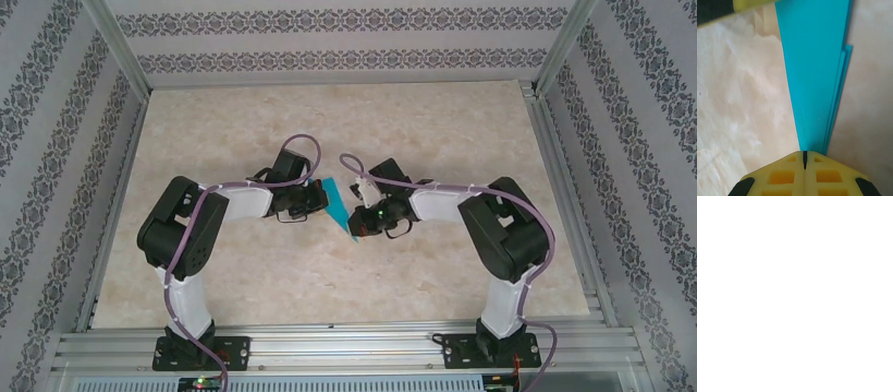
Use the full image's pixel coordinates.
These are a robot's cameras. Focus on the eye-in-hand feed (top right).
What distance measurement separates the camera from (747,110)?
0.131 metres

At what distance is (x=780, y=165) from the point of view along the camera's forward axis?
74mm

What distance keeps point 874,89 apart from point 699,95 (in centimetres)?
18.1

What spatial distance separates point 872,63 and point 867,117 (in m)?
0.024

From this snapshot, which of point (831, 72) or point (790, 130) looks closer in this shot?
point (831, 72)

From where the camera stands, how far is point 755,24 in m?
0.115

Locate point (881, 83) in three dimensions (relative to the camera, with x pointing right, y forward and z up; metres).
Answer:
(0.038, 0.068, 0.006)

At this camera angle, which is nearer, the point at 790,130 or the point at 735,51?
the point at 790,130

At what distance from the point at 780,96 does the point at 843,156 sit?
5.3cm

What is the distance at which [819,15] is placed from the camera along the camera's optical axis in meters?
0.080

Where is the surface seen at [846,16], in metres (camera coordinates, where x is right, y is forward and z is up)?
(0.024, 0.072, 0.038)

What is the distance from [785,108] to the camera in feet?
0.343

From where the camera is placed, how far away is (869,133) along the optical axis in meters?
0.073

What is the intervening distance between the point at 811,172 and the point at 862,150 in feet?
0.091

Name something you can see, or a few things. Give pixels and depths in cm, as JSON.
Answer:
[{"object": "folded strip", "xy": [813, 69], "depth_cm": 8.7}]

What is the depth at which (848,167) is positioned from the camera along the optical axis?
0.230 feet

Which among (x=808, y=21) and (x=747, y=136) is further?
(x=747, y=136)

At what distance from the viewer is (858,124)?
0.076 metres
